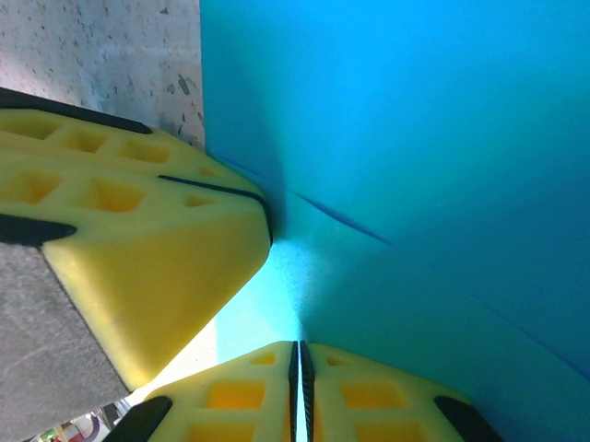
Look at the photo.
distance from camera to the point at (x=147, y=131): 87 mm.
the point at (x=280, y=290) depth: 90 mm.
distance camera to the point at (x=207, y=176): 80 mm.
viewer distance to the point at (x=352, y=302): 75 mm.
